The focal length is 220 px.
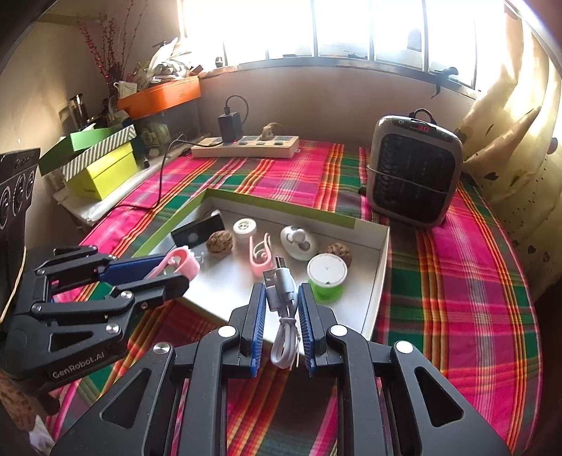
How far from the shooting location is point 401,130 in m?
0.190

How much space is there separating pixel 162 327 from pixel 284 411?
0.137m

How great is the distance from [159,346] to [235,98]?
0.656 metres

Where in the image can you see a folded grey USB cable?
[281,291]

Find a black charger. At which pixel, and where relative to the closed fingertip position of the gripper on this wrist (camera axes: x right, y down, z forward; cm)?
(230, 126), offset (-10.8, -27.7, 29.9)

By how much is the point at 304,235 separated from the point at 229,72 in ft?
1.924

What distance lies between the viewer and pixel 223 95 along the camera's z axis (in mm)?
544

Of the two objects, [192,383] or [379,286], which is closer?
[192,383]

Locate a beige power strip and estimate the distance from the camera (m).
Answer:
(246, 147), 0.429 m

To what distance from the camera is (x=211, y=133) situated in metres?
0.644

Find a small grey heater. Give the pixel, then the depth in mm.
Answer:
[415, 175], 207 mm

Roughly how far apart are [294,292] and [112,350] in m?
0.102

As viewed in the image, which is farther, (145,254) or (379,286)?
(145,254)

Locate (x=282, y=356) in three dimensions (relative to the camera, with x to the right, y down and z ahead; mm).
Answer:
(2, 66, 105)

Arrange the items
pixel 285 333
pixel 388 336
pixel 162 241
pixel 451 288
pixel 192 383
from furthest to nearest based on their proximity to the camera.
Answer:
1. pixel 162 241
2. pixel 451 288
3. pixel 388 336
4. pixel 285 333
5. pixel 192 383

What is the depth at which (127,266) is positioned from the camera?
0.125 meters

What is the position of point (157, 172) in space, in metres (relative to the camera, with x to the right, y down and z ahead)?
(-0.295, -0.154, 0.452)

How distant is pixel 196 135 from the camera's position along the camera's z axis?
0.627 m

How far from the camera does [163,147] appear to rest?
542mm

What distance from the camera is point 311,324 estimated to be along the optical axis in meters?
0.082

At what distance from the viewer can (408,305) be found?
17.4 centimetres
